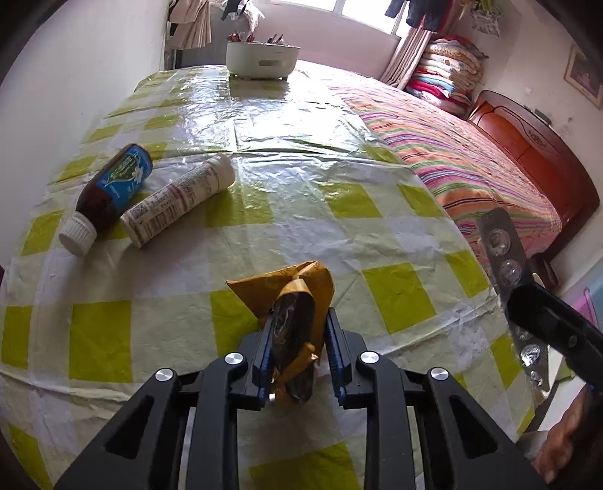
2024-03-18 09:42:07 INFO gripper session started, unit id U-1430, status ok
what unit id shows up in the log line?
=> the unit id is U-1430.
Looking at this photo, is the table seen at column 264, row 241 or the striped bed seen at column 452, row 150 farther from where the picture was taken?
=> striped bed
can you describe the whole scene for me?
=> a black gripper is holding a crumpled golden wrapper over a table with a shiny green and white checked cover. two bottles lie on the left of the table and a white container sits at the far end. behind it there's a bed with a striped cover, a stack of folded fabric and a bright window.
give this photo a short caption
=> gripper holding a crumpled wrapper in a bedroom
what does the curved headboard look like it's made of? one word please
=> wood
